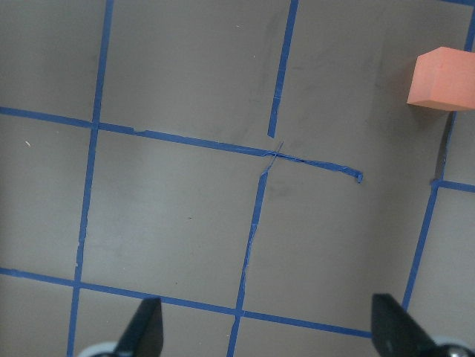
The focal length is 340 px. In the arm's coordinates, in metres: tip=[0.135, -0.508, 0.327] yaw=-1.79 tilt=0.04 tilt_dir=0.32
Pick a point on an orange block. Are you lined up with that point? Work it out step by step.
Orange block: at (442, 85)
Going straight down, the gripper lands at: (254, 204)
Error right in the image ≈ 0.223 m
Error up in the image ≈ 0.146 m
Image right, in the arm's axes = (cos(yaw), sin(yaw)) = (cos(-1.79), sin(-1.79)) = (-0.217, -0.976)
Image up, in the arm's axes = (-sin(yaw), cos(yaw)) = (0.976, -0.217)
Move = error right * image right + error up * image up = 0.223 * (-0.217, -0.976) + 0.146 * (0.976, -0.217) = (0.094, -0.249) m
Target = tip + move = (0.135, -0.508) + (0.094, -0.249) = (0.229, -0.757) m
Length of the move = sqrt(0.094^2 + (-0.249)^2) = 0.266 m
Lined up (within 0.02 m)? 0.266 >= 0.02, so no
